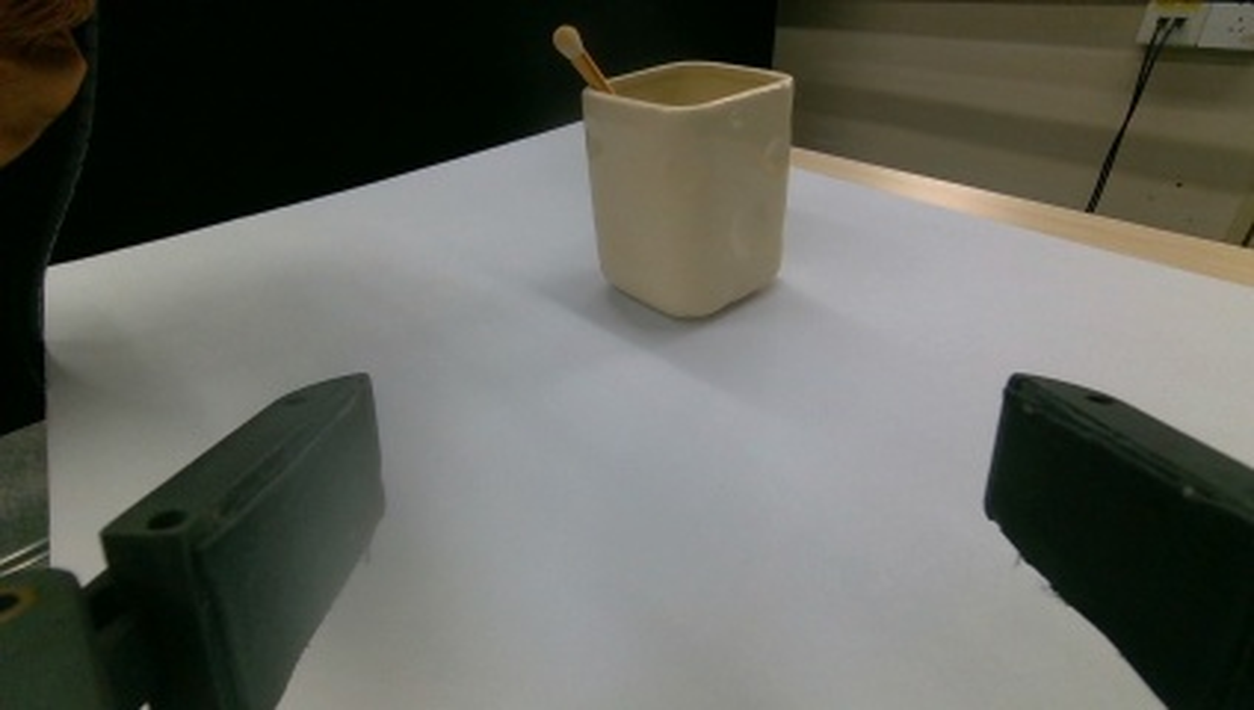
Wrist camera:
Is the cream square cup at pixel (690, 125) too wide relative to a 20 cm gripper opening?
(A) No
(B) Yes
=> A
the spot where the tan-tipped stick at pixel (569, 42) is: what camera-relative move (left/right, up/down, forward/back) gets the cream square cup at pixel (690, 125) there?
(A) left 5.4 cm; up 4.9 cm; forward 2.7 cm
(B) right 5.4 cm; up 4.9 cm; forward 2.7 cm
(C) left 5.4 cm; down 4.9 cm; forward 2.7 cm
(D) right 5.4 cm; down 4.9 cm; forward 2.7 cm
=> A
